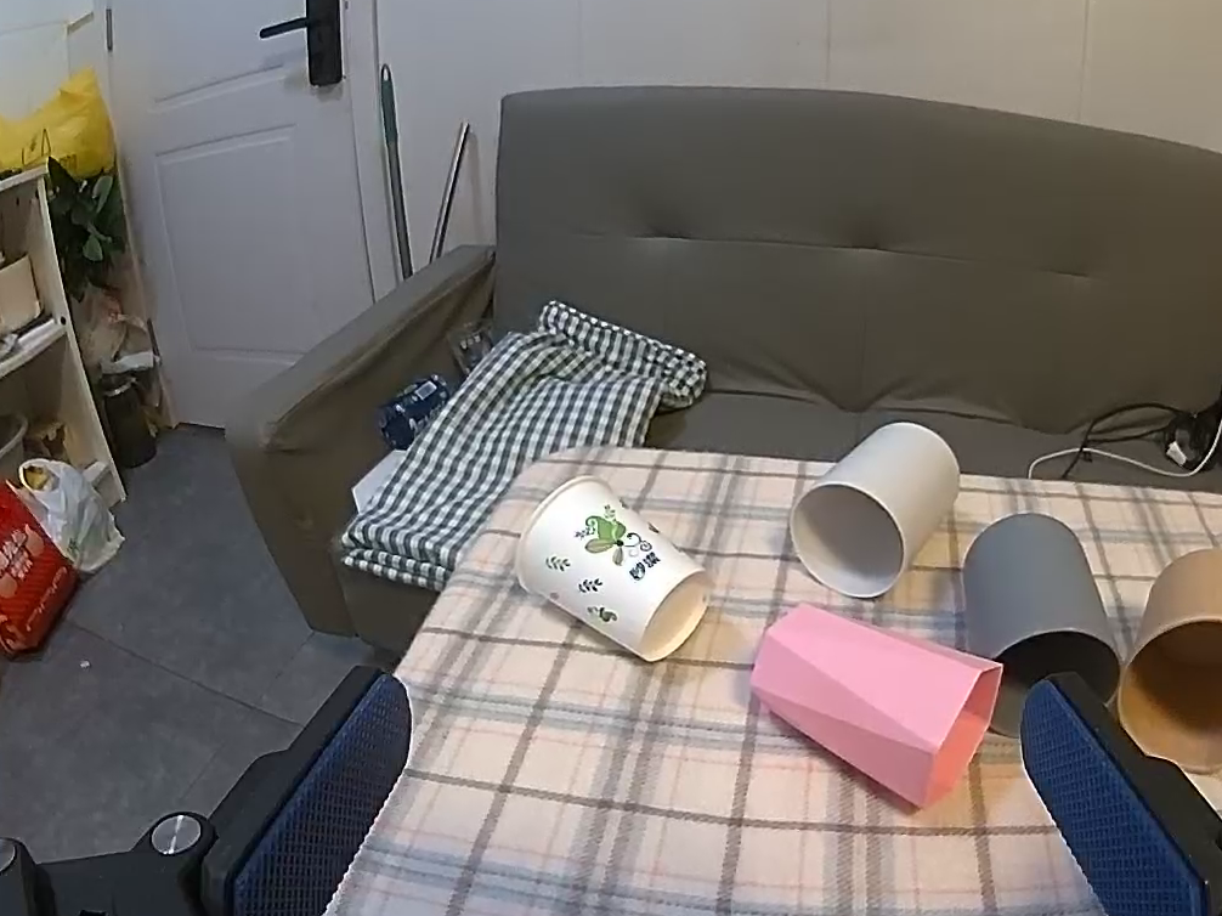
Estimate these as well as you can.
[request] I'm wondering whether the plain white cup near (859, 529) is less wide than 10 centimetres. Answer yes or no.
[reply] Yes.
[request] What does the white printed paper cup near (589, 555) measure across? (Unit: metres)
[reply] 0.059 metres.
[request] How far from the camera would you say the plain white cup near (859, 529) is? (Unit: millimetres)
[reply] 424 millimetres.
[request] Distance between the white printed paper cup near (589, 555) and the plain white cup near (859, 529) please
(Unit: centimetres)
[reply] 16.0 centimetres.
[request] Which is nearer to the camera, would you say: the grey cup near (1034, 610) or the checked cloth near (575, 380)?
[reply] The grey cup.
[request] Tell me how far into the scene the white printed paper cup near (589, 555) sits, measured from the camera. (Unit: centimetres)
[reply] 35.2 centimetres.
